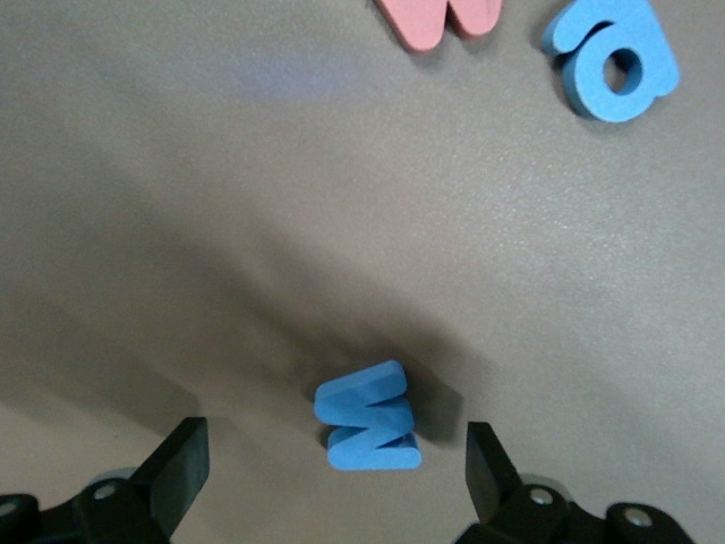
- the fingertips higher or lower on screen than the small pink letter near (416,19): lower
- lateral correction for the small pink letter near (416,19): right 2.3 cm
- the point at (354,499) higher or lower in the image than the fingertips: lower
